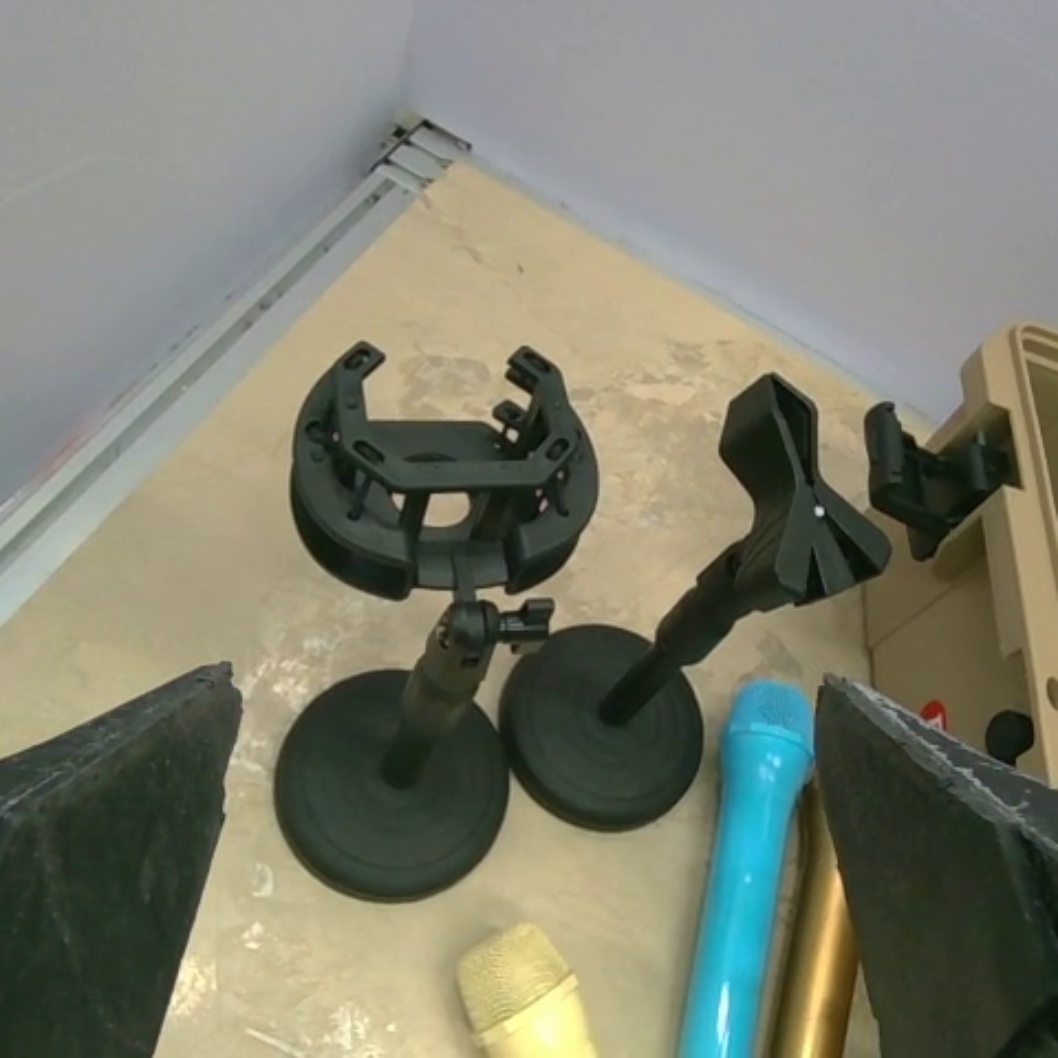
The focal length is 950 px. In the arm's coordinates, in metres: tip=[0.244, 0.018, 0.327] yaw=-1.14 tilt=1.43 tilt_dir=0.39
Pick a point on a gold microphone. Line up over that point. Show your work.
Gold microphone: pixel (514, 979)
Where the gripper would land: (343, 984)
Offset right in the image ≈ 0.064 m
Offset up in the image ≈ -0.002 m
Image right, in the arm's axes = (cos(yaw), sin(yaw)) = (cos(-1.14), sin(-1.14)) = (0.418, -0.909)
Image up, in the arm's axes = (-sin(yaw), cos(yaw)) = (0.909, 0.418)
Move = offset right · image right + offset up · image up = 0.064 · (0.418, -0.909) + (-0.002) · (0.909, 0.418) = (0.025, -0.059) m
Goal = tip + move = (0.244, 0.018) + (0.025, -0.059) = (0.269, -0.041) m
Length of the move = √(0.025² + (-0.059)²) = 0.064 m
Lined up before moving (within 0.02 m)? 0.064 ≥ 0.02, so no
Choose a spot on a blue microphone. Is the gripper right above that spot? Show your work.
Blue microphone: pixel (768, 726)
Where the gripper would land: (343, 984)
Offset right in the image ≈ 0.192 m
Offset up in the image ≈ 0.121 m
Image right, in the arm's axes = (cos(yaw), sin(yaw)) = (cos(-1.14), sin(-1.14)) = (0.418, -0.909)
Image up, in the arm's axes = (-sin(yaw), cos(yaw)) = (0.909, 0.418)
Move = offset right · image right + offset up · image up = 0.192 · (0.418, -0.909) + 0.121 · (0.909, 0.418) = (0.190, -0.124) m
Goal = tip + move = (0.244, 0.018) + (0.190, -0.124) = (0.434, -0.106) m
Length of the move = √(0.190² + (-0.124)²) = 0.227 m
Lined up (within 0.02 m)? 0.227 ≥ 0.02, so no
